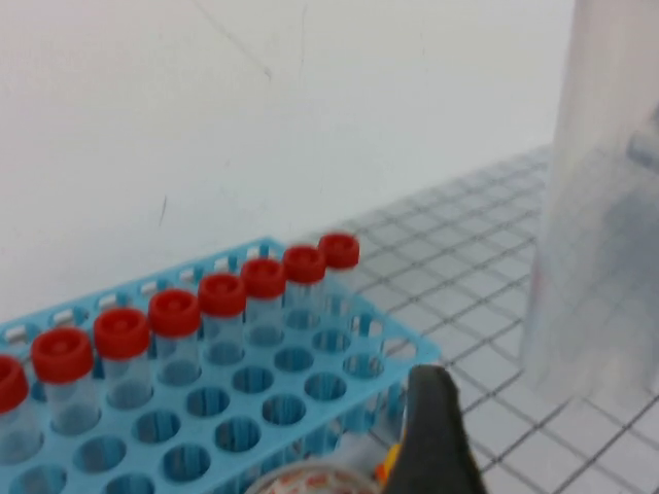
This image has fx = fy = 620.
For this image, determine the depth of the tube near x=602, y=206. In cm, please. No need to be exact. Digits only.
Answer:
41
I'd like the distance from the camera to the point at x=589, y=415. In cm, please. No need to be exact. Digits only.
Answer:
47
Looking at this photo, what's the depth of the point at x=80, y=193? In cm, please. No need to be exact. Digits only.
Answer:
49
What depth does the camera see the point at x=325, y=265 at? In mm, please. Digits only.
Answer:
436
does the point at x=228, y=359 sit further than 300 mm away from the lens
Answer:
yes
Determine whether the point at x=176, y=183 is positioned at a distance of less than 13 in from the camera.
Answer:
no
